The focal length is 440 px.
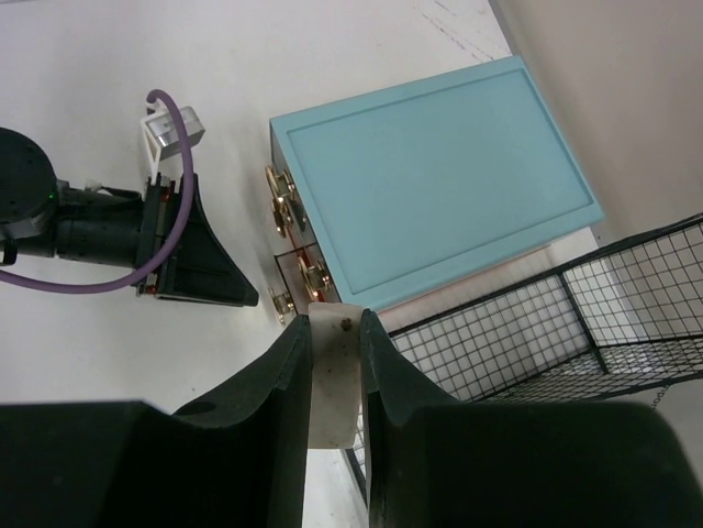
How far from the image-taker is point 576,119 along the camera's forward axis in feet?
1.703

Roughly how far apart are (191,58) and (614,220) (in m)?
0.523

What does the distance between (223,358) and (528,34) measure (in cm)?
54.0

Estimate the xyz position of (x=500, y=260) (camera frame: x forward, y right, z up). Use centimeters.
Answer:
(32.7, 11.1, 0.5)

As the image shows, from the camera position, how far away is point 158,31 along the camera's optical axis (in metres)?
0.491

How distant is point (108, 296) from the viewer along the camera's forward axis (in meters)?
0.414

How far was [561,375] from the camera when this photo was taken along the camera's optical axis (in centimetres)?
44.2

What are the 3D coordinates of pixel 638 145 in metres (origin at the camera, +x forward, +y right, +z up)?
(0.451, 0.299, 0.127)

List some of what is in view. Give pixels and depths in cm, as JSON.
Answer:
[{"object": "drawer box", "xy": [434, 175], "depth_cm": 33.7}, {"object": "small white block", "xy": [333, 380], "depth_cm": 12.6}]

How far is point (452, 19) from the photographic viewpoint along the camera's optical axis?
0.562m

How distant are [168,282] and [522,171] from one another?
0.291 metres

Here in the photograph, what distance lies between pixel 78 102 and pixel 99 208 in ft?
0.702

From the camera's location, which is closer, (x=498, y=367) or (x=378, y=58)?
(x=498, y=367)

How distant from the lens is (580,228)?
0.344m

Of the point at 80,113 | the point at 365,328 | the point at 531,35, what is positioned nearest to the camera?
the point at 365,328

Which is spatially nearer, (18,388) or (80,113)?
(18,388)

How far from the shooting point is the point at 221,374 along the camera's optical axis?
41.4 cm

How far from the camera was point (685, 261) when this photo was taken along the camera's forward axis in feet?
1.410
